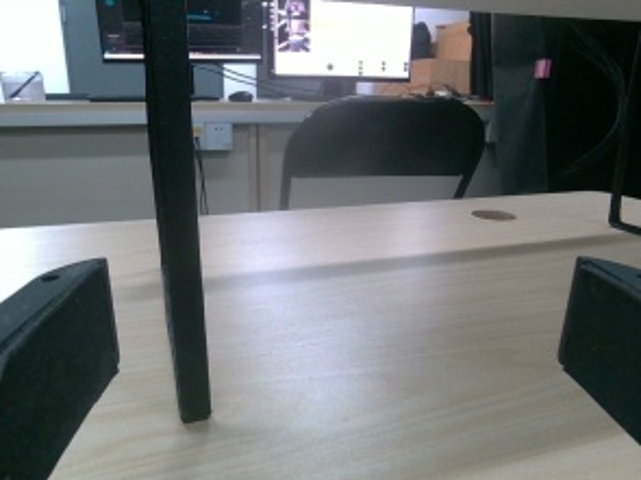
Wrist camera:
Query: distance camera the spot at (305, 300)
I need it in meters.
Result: About 0.324 m.
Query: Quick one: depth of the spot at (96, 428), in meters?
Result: About 0.192 m.
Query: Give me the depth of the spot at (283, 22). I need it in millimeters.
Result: About 1736 mm.
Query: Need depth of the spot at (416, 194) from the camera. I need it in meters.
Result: About 1.711 m.
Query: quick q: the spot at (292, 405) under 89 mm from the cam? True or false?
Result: False.
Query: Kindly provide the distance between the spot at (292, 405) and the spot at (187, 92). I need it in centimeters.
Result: About 14.1 cm.
